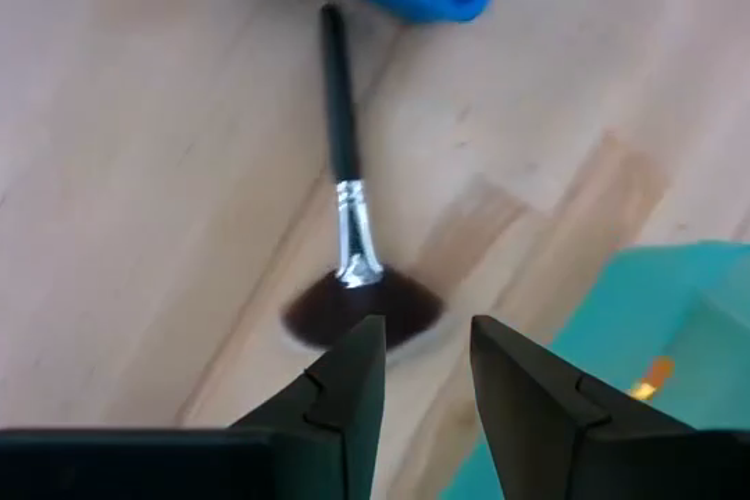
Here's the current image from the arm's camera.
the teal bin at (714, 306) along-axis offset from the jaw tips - 11 centimetres
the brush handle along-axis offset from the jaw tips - 11 centimetres
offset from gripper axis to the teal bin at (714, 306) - right by 15 centimetres; down by 5 centimetres
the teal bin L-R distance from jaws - right by 15 centimetres
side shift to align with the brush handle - left by 3 centimetres
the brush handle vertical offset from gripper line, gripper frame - up by 7 centimetres
